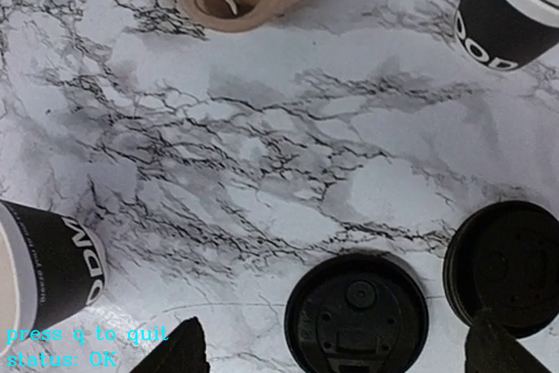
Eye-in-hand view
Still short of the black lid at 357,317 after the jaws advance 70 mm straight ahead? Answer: yes
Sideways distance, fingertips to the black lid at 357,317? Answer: I'd say 14 mm right.
